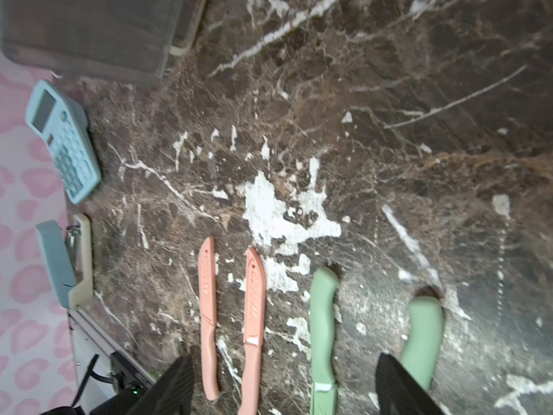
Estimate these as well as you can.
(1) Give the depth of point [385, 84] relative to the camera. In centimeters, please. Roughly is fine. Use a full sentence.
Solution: The distance from the camera to point [385, 84] is 16 cm.
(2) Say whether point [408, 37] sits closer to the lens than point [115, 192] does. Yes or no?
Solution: Yes.
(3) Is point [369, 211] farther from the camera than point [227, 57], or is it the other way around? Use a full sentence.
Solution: Seen from the camera, of point [369, 211] and point [227, 57] the further one is point [227, 57].
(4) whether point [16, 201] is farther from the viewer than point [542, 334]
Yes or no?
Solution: Yes.
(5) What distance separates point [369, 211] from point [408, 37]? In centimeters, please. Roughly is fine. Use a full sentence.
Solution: Measured point to point, point [369, 211] and point [408, 37] are 9 cm apart.
